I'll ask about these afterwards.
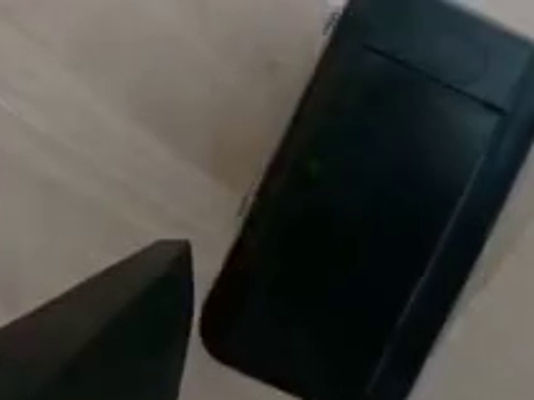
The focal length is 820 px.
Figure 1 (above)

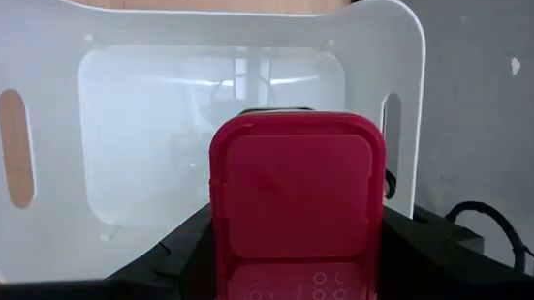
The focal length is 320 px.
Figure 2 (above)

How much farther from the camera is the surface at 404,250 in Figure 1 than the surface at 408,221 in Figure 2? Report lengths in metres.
0.020

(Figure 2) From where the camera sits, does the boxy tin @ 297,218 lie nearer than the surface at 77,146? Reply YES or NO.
YES

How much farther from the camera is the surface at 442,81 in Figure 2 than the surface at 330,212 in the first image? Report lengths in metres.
0.121

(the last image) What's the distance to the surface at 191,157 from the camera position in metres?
0.215

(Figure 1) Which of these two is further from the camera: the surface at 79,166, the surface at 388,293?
surface at 79,166

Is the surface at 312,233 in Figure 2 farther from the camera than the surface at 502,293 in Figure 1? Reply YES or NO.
NO

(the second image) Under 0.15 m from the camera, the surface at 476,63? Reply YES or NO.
NO

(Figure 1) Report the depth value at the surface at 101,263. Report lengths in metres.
0.196

